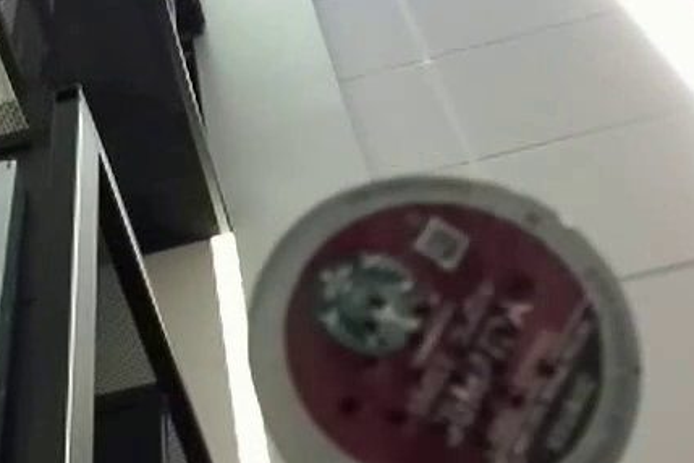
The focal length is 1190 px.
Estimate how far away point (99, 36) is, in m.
2.119
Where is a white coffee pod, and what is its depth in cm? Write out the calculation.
Position in the image: (444, 358)
Edges: (251, 361), (641, 361)
Apparent span = 641 - 251 = 390 px
Actual span ≈ 4.5 cm
Depth = focal length × actual span / apparent span = 1190 × 4.5 / 390 = 13.7 cm
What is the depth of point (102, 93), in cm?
219.4
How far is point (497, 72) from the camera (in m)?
2.752
